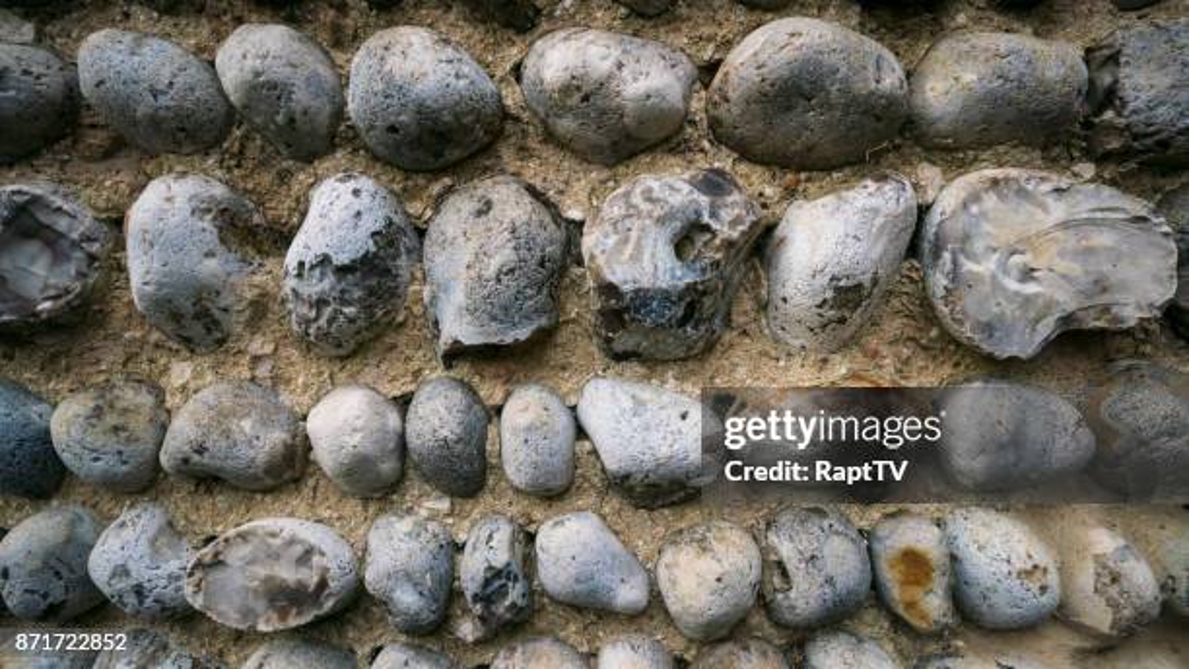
**Question:** I'd like the distance from the camera to the pebble at (1042, 259). [cm]
**Answer:** 59.2 centimeters.

**Question:** How wide should I open the fingers to get around the pebble at (1042, 259) (cm)?
**Answer:** 15.5 centimeters.

